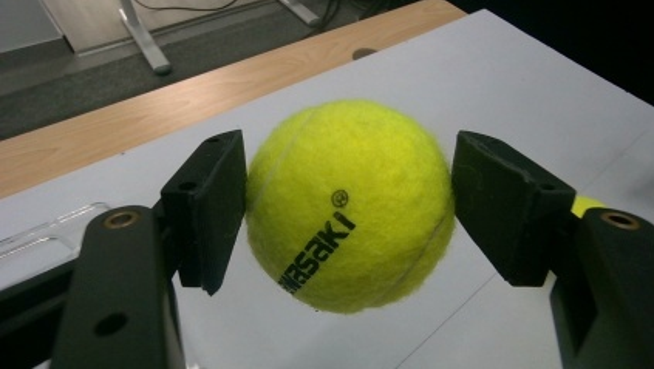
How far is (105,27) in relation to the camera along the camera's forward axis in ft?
5.233

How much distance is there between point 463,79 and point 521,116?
8.9 cm

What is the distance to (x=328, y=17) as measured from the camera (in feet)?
5.966

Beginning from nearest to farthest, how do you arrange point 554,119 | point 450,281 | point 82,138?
point 450,281 < point 82,138 < point 554,119

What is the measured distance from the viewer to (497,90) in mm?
445

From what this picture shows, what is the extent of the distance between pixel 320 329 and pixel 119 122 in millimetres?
323

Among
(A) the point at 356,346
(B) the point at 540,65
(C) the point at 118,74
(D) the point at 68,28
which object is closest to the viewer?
(A) the point at 356,346

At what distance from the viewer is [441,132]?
1.267 ft

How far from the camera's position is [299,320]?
0.251 meters

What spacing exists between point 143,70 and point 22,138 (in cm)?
126.3

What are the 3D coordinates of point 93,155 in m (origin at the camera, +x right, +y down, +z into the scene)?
(-0.248, -0.031, 0.354)

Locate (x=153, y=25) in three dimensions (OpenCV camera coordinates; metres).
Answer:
(-0.853, -0.784, 1.641)

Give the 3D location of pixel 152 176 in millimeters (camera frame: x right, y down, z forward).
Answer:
(-166, -7, 317)

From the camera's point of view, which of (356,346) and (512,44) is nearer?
(356,346)

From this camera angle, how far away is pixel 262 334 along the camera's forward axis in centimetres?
24.2

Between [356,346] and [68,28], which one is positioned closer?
[356,346]

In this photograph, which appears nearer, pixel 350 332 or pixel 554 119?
pixel 350 332

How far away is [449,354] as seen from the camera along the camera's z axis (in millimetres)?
247

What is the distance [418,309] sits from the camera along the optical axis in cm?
26.5

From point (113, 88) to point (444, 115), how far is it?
1.427 metres

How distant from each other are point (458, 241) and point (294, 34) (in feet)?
5.431

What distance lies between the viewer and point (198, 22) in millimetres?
1699

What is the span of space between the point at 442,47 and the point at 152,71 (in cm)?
136.0
